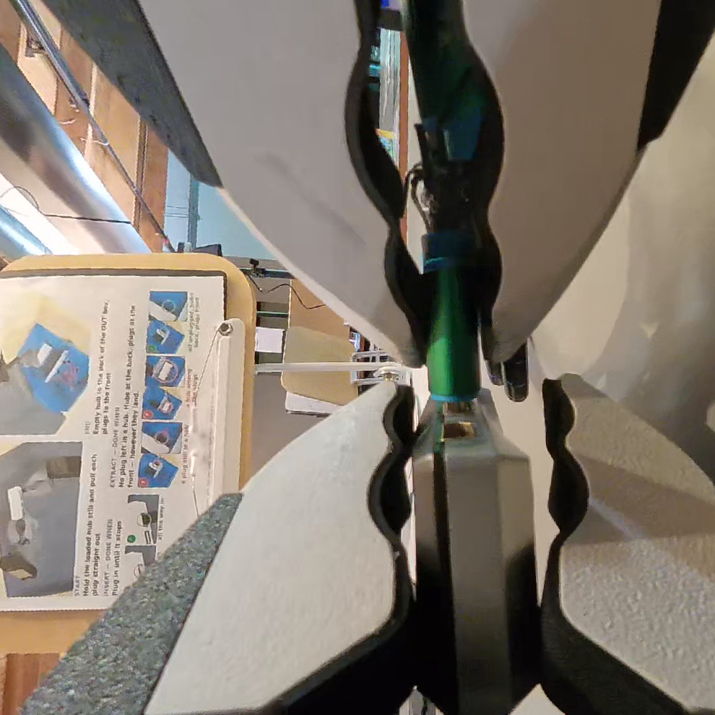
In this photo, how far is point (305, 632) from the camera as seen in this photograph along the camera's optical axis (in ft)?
0.230

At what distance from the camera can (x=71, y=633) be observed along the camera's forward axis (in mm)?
514

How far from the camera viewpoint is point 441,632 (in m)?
0.078

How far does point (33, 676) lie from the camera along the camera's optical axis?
5.004 metres

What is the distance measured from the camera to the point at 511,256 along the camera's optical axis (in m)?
0.101

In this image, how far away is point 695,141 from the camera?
4.68 inches

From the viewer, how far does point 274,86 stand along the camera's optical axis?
0.088 metres

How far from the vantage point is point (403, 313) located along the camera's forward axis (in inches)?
4.39

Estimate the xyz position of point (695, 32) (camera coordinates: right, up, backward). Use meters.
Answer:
(0.046, 0.043, -0.076)

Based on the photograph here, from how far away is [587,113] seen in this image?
8.4 centimetres
